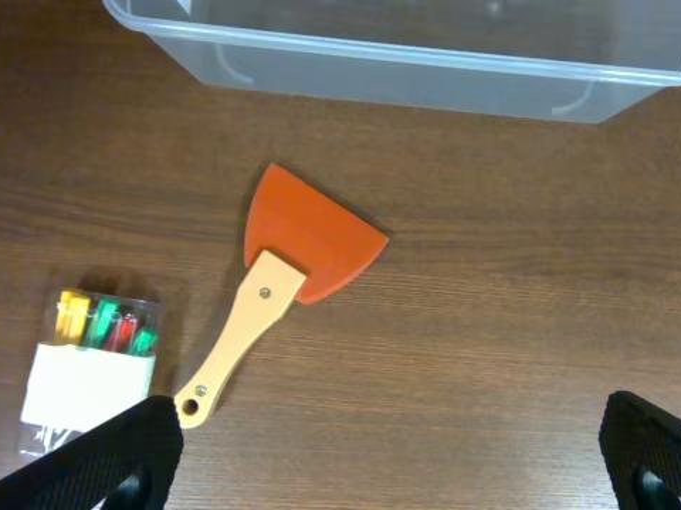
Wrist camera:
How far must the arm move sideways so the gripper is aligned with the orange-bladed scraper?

Left 55 mm

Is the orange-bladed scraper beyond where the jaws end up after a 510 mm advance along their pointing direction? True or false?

False

